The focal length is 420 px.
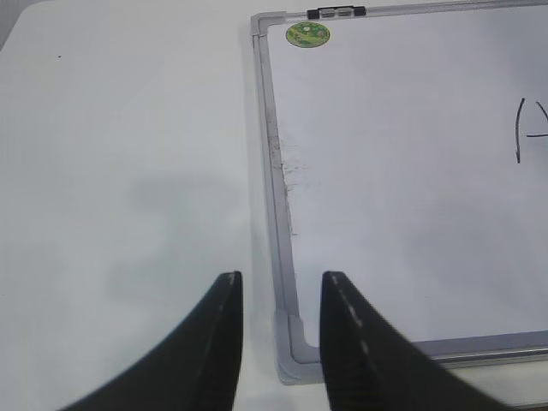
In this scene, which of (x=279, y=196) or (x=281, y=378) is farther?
(x=279, y=196)

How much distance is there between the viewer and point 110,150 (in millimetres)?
431

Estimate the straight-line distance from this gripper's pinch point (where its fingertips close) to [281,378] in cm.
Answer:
19.6

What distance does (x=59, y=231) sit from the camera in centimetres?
37.3

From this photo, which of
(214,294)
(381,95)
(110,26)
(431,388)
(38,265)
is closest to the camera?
(431,388)

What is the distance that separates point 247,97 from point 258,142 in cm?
7.1

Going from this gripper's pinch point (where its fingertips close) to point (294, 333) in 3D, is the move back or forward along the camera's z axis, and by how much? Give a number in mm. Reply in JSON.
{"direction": "forward", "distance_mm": 189}

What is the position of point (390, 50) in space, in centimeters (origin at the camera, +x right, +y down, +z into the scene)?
(14.1, -17.1, 51.5)

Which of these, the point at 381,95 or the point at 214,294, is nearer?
the point at 214,294

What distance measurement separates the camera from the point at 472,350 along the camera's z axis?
11.82 inches

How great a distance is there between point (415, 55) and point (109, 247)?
15.86 inches

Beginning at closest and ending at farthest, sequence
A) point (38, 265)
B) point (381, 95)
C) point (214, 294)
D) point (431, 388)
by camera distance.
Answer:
point (431, 388) → point (214, 294) → point (38, 265) → point (381, 95)

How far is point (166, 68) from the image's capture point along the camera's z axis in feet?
1.676

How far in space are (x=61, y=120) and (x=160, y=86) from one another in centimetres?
11.3

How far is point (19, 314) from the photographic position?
328mm

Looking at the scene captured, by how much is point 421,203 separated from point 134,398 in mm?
351

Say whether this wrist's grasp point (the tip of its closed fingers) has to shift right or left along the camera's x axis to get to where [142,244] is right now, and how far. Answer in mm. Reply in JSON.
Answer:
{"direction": "left", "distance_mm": 116}

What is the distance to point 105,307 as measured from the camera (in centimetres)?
32.9

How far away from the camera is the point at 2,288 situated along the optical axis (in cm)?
34.2

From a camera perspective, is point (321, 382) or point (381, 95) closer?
point (321, 382)

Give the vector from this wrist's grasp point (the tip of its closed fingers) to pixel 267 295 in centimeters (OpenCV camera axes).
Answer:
(-0.8, 4.7, 21.0)

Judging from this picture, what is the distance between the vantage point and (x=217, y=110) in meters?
0.462

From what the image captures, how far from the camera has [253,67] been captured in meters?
0.506

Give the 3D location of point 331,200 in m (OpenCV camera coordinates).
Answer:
(0.053, 0.009, 0.382)

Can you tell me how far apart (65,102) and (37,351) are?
281mm

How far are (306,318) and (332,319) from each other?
0.227 m

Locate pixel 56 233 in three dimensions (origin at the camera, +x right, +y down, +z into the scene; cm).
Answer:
(-19.0, 3.7, 37.2)
